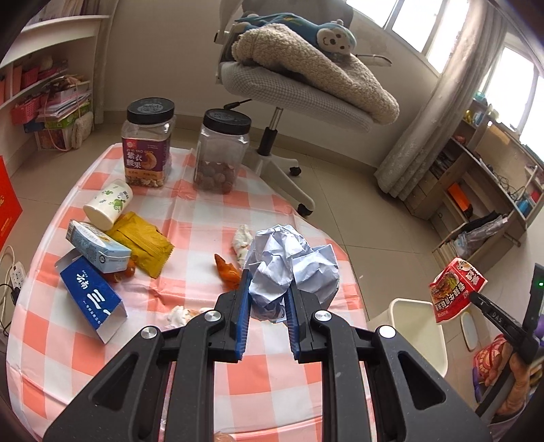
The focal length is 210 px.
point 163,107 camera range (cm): 29.8
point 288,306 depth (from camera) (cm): 9.1
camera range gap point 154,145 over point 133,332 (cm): 10.6
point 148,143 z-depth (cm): 30.9
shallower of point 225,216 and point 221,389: point 221,389
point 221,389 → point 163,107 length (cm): 45.0
